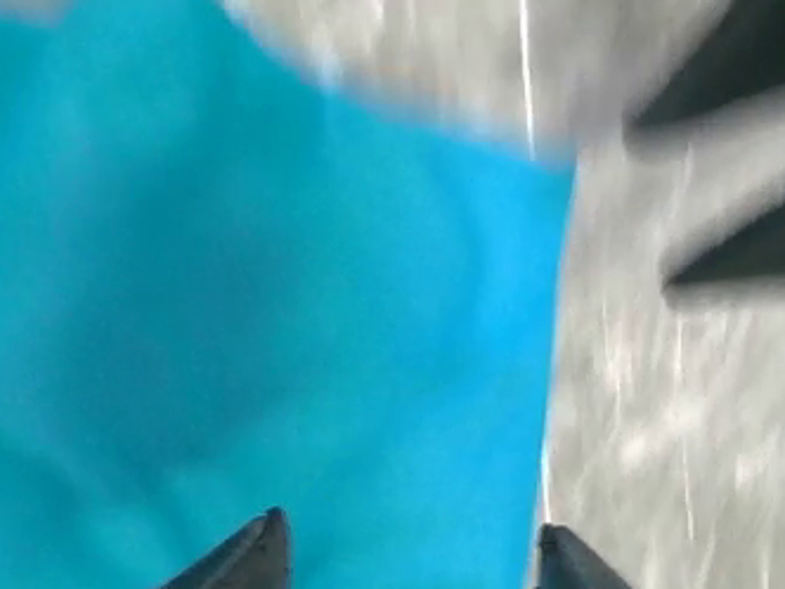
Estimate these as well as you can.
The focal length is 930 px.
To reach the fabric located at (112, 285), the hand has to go left.
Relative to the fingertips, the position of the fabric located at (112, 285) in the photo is higher.
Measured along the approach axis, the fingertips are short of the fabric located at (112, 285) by 9.1 centimeters.
